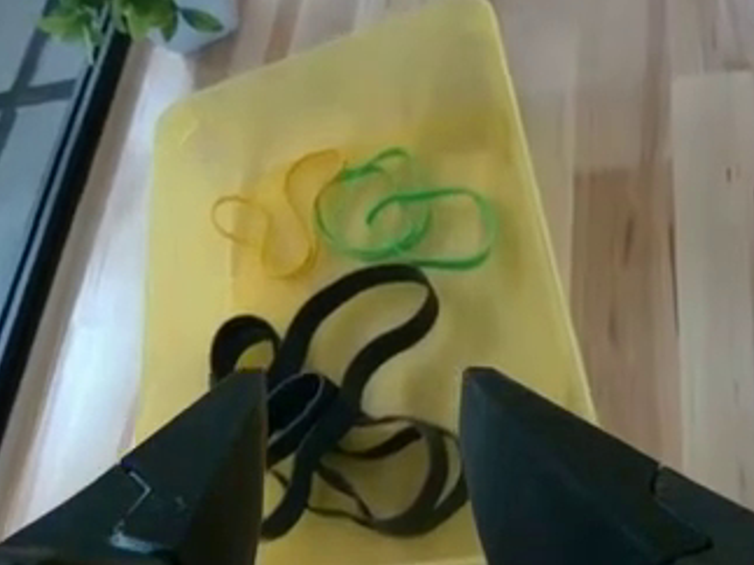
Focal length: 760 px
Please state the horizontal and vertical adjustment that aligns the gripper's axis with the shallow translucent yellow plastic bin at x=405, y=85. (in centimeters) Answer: 4.0 cm right, 1.4 cm up
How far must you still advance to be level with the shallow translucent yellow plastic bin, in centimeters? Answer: 31.7 cm
